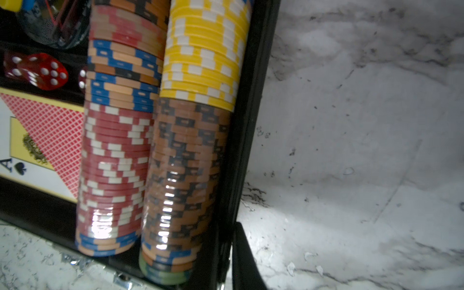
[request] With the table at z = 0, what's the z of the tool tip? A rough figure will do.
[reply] 2 cm.
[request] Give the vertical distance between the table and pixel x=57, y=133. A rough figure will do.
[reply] 2 cm.
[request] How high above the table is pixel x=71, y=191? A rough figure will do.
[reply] 2 cm.
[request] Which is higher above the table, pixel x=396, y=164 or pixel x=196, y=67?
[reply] Pixel x=196, y=67.
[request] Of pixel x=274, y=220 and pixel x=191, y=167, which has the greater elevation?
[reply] Pixel x=191, y=167.
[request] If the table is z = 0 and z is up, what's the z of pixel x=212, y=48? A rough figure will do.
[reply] 4 cm.
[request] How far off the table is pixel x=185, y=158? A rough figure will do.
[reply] 5 cm.
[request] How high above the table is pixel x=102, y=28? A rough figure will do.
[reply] 5 cm.
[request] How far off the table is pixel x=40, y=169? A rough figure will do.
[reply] 2 cm.
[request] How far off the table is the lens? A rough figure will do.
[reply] 11 cm.
